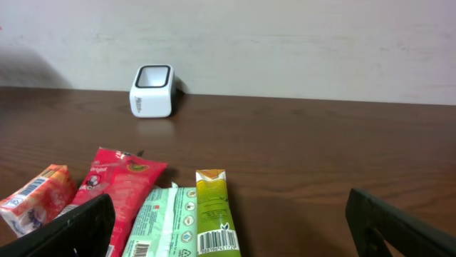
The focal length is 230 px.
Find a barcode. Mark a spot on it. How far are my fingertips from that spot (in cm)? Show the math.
Where the fingertips would meet: pixel (225, 212), depth ≈ 9.5 cm
Barcode: pixel (216, 240), depth ≈ 19.9 cm
Forward = object depth - fingertip depth = 19.9 - 9.5 = 10.4 cm
Right of the fingertips ≈ -0.8 cm
Down from the fingertips ≈ 6.3 cm
Straight-line distance = √(forward² + right² + down²) = √(10.4² + (-0.8)² + 6.3²) = 12.2 cm
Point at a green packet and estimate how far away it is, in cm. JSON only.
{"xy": [164, 230], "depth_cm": 24.8}
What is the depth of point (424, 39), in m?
0.502
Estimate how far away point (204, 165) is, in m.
0.377
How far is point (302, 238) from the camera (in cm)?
26.4
